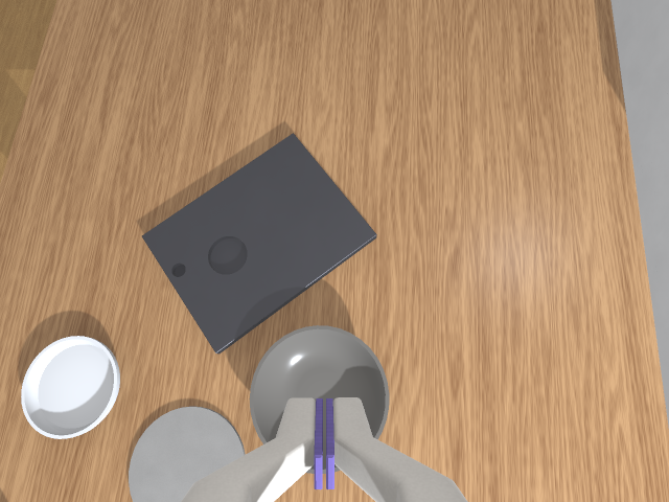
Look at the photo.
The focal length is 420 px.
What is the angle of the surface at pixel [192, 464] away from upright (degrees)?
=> 90 degrees.
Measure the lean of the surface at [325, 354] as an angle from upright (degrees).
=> 59 degrees.
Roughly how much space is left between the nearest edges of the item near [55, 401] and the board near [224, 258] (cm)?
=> 7.5 cm.
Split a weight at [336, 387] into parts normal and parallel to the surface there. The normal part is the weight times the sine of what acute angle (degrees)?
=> 90 degrees.
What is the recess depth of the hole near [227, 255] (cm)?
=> 0.7 cm.
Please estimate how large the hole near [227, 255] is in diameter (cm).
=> 3.7 cm.
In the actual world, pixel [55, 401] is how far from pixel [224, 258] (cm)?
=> 19.2 cm.
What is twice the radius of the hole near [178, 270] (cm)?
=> 1.3 cm.
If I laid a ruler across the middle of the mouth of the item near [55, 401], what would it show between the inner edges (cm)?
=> 8.0 cm.
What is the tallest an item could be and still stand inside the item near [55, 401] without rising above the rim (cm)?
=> 1.1 cm.
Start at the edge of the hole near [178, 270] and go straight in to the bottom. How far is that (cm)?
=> 0.7 cm.
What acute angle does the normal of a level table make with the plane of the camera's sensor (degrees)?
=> 74 degrees.
